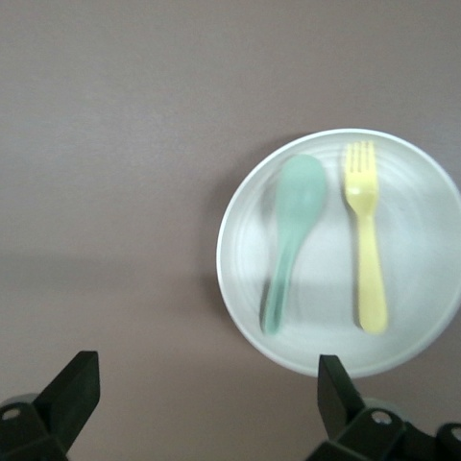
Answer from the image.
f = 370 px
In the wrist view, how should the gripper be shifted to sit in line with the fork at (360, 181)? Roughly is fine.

right 11 centimetres and up 9 centimetres

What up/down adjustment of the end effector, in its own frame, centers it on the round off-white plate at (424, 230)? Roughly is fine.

up 5 centimetres

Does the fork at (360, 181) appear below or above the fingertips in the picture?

above

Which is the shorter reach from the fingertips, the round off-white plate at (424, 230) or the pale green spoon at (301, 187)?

the pale green spoon

